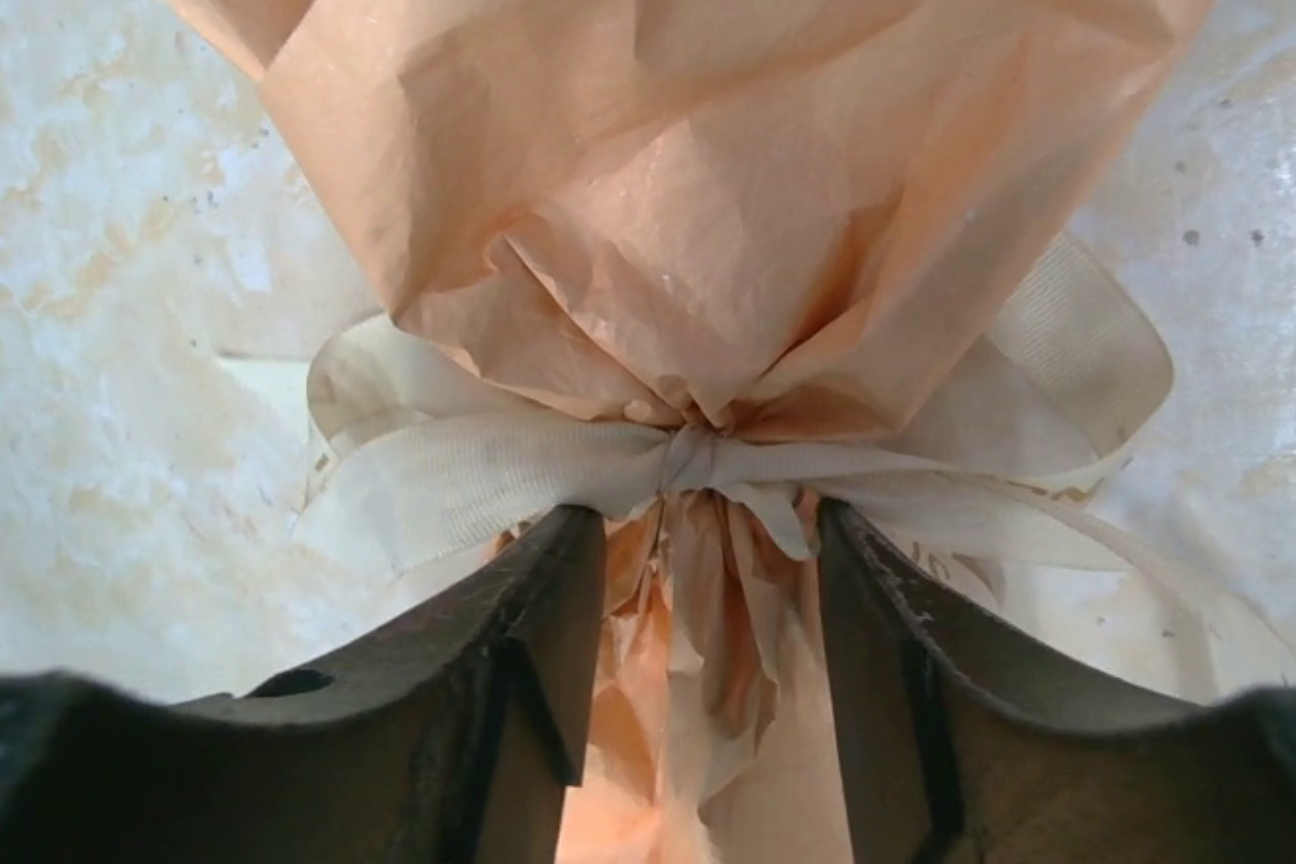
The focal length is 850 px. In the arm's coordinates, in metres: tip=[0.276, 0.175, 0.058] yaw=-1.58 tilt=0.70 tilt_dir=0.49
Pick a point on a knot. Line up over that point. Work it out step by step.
Knot: at (688, 452)
Spot straight below the gripper: (704, 515)
Offset right in the picture ≈ -0.001 m
Offset up in the picture ≈ 0.013 m
Picture right, in the arm's axes = (cos(yaw), sin(yaw)) = (cos(-1.58), sin(-1.58)) = (-0.009, -1.000)
Picture up, in the arm's axes = (-sin(yaw), cos(yaw)) = (1.000, -0.009)
Move = offset right * picture right + offset up * picture up = -0.001 * (-0.009, -1.000) + 0.013 * (1.000, -0.009) = (0.013, 0.001) m
Goal = tip + move = (0.276, 0.175) + (0.013, 0.001) = (0.289, 0.176) m
Distance to move = sqrt(0.013^2 + 0.001^2) = 0.013 m
Lined up to begin with (within 0.02 m)? 0.013 < 0.02, so yes
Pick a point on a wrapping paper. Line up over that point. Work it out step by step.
Wrapping paper: at (700, 152)
Spot straight below the gripper: (704, 515)
Offset right in the picture ≈ 0.005 m
Offset up in the picture ≈ 0.061 m
Picture right, in the arm's axes = (cos(yaw), sin(yaw)) = (cos(-1.58), sin(-1.58)) = (-0.009, -1.000)
Picture up, in the arm's axes = (-sin(yaw), cos(yaw)) = (1.000, -0.009)
Move = offset right * picture right + offset up * picture up = 0.005 * (-0.009, -1.000) + 0.061 * (1.000, -0.009) = (0.061, -0.006) m
Goal = tip + move = (0.276, 0.175) + (0.061, -0.006) = (0.337, 0.169) m
Distance to move = sqrt(0.061^2 + (-0.006)^2) = 0.061 m
Lined up to begin with (within 0.02 m)? 0.061 >= 0.02, so no
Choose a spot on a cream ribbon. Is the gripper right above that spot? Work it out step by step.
Cream ribbon: at (458, 456)
Spot straight below the gripper: (704, 515)
Offset right in the picture ≈ -0.038 m
Offset up in the picture ≈ 0.011 m
Picture right, in the arm's axes = (cos(yaw), sin(yaw)) = (cos(-1.58), sin(-1.58)) = (-0.009, -1.000)
Picture up, in the arm's axes = (-sin(yaw), cos(yaw)) = (1.000, -0.009)
Move = offset right * picture right + offset up * picture up = -0.038 * (-0.009, -1.000) + 0.011 * (1.000, -0.009) = (0.011, 0.038) m
Goal = tip + move = (0.276, 0.175) + (0.011, 0.038) = (0.287, 0.213) m
Distance to move = sqrt(0.011^2 + 0.038^2) = 0.040 m
Lined up (within 0.02 m)? 0.040 >= 0.02, so no
